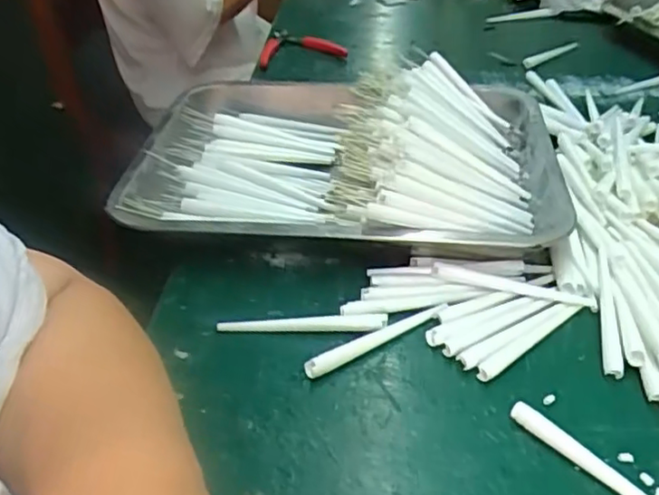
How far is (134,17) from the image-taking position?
1205 millimetres

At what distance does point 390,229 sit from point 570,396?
6.27 inches

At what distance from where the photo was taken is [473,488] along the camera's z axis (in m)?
0.335

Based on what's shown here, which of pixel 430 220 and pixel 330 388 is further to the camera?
pixel 430 220

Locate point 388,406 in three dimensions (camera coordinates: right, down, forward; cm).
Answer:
(3.6, 9.5, 37.8)

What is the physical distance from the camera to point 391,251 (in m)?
0.470

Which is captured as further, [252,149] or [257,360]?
[252,149]

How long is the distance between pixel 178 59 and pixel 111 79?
0.673 ft

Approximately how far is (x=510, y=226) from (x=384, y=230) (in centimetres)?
9.4

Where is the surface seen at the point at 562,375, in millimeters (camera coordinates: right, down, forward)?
(147, 81, 398)

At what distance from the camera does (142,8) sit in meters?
1.180

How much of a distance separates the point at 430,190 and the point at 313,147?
18.2 centimetres

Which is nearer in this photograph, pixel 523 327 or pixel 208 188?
pixel 523 327

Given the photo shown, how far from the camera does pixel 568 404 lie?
14.97 inches

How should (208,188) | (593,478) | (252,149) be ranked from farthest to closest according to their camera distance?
(252,149) > (208,188) > (593,478)

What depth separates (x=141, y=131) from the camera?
1.435 m

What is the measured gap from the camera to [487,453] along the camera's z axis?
35.1 cm

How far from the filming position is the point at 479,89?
63.0 cm

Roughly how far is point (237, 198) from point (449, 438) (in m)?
0.262

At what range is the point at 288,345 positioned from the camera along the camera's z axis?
41.9cm

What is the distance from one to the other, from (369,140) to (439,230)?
0.331 feet

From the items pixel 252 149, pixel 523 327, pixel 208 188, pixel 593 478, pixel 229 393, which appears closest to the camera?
pixel 593 478

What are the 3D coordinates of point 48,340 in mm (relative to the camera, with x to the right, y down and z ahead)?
(-134, 45, 306)
